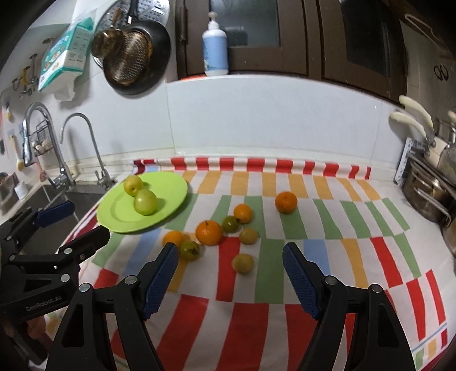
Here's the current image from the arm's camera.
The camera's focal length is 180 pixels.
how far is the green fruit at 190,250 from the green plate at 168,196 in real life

17.3 centimetres

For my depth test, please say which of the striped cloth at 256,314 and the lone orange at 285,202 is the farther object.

the lone orange

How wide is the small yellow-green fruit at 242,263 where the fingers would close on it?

2.9 centimetres

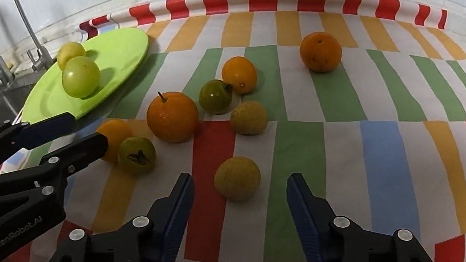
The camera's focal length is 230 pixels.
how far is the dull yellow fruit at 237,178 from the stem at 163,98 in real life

7.9 centimetres

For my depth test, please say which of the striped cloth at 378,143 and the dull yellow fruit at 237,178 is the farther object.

the striped cloth

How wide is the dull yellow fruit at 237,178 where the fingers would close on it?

2.6 centimetres

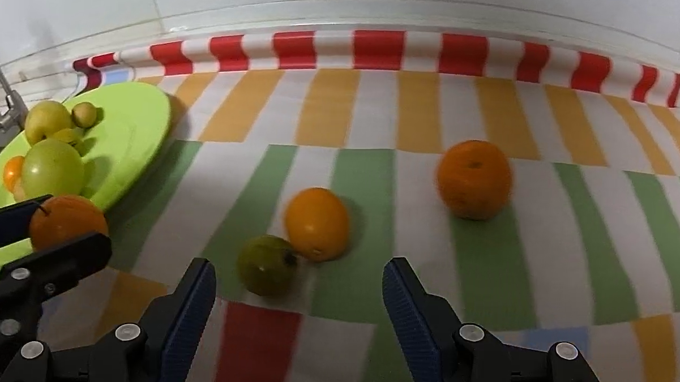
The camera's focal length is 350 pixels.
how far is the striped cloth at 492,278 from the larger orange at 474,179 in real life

4.9 centimetres

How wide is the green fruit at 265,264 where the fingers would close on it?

2.6 centimetres

